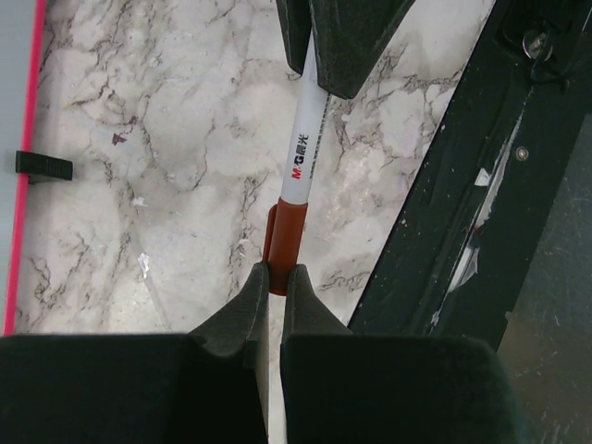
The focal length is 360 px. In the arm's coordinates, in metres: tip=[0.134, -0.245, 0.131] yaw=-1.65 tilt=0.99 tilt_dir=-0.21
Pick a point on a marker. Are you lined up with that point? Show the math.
Marker: pixel (287, 216)
Going straight down, the gripper lands at: (259, 269)
Offset right in the picture ≈ -0.001 m
Offset up in the picture ≈ 0.020 m
Picture right, in the arm's axes = (cos(yaw), sin(yaw)) = (cos(-1.65), sin(-1.65)) = (-0.079, -0.997)
Picture up, in the arm's axes = (-sin(yaw), cos(yaw)) = (0.997, -0.079)
Move = offset right × picture right + offset up × picture up = -0.001 × (-0.079, -0.997) + 0.020 × (0.997, -0.079) = (0.020, -0.001) m
Target = tip + move = (0.134, -0.245) + (0.020, -0.001) = (0.154, -0.246) m
Length of the move = √(0.020² + (-0.001)²) = 0.02002 m
Lined up (within 0.02 m)? 0.02002 ≥ 0.02, so no
